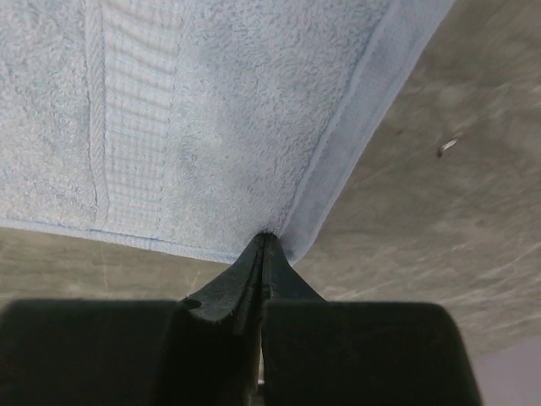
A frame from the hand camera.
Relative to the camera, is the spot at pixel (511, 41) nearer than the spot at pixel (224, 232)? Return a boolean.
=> True
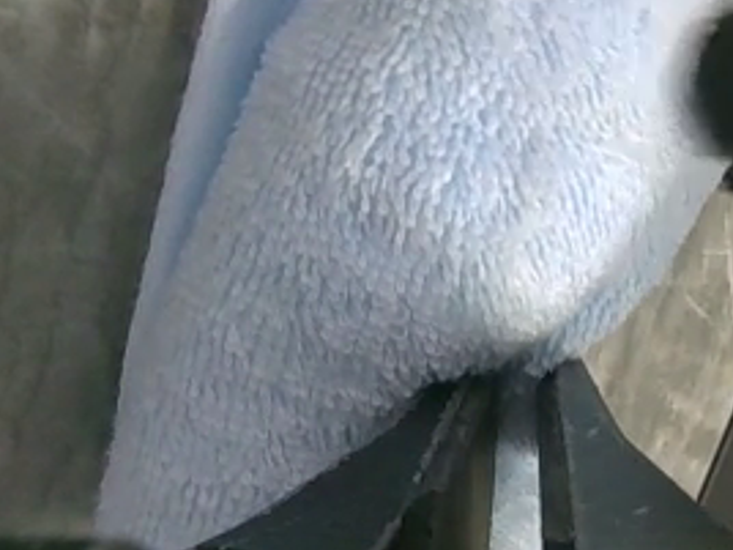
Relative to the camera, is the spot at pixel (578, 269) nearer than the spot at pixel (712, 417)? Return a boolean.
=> True
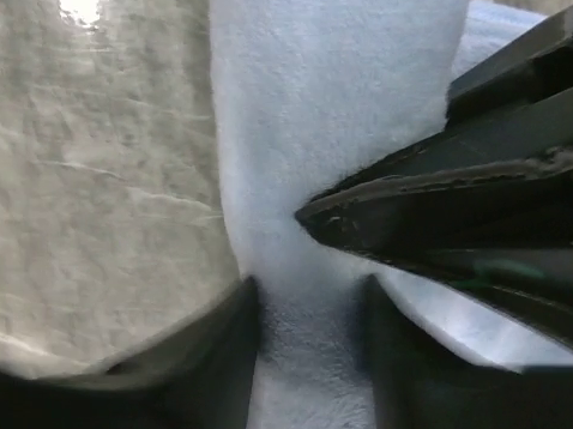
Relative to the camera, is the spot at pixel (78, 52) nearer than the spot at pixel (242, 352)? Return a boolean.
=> False
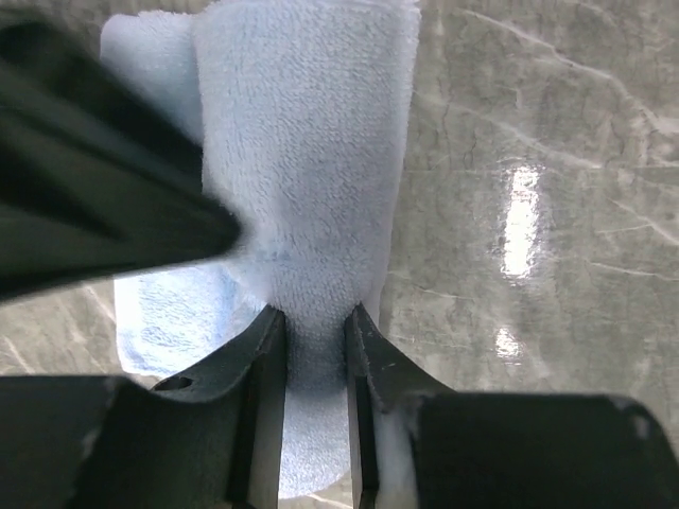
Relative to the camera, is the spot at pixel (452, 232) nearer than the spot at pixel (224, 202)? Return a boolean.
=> False
